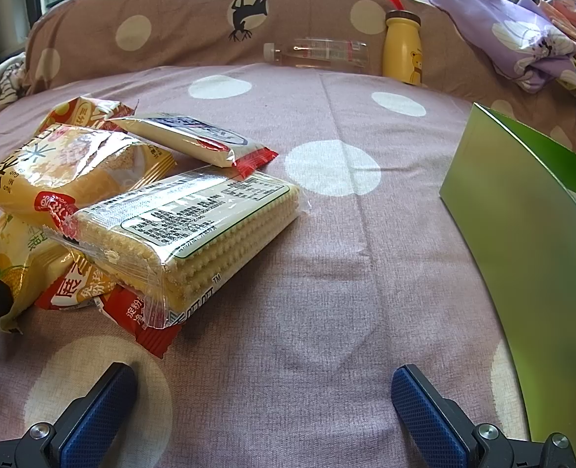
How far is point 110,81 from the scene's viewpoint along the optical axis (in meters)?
0.346

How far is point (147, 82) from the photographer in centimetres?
30.6

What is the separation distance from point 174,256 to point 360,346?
78 millimetres

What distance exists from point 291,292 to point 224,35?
18.80 inches

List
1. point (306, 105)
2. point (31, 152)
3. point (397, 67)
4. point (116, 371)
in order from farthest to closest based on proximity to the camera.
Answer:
point (397, 67) > point (306, 105) > point (31, 152) > point (116, 371)

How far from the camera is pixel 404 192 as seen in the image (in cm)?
19.0

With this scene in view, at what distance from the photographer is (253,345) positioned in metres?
0.108

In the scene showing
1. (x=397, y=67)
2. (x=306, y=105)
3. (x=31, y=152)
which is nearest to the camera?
(x=31, y=152)

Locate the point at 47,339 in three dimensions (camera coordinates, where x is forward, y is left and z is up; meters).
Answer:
(0.097, 0.106, -0.043)

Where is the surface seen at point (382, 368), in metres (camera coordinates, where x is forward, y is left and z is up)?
(0.105, -0.037, -0.051)

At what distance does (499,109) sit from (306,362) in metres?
0.616

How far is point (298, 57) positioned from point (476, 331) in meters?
0.445

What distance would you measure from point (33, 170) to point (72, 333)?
0.076m

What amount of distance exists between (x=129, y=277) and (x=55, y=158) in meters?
0.084

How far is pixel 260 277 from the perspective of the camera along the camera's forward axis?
13.2 centimetres

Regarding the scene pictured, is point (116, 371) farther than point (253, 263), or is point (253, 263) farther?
point (253, 263)

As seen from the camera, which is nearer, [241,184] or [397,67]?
[241,184]

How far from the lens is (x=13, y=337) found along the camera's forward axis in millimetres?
93

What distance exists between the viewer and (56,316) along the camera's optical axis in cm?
10.6

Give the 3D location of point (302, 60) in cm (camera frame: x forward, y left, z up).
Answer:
(41.9, -2.6, 27.3)

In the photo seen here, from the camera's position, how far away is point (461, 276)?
14.3cm

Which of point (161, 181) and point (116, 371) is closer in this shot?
point (116, 371)

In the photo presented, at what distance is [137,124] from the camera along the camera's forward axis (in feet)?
0.467
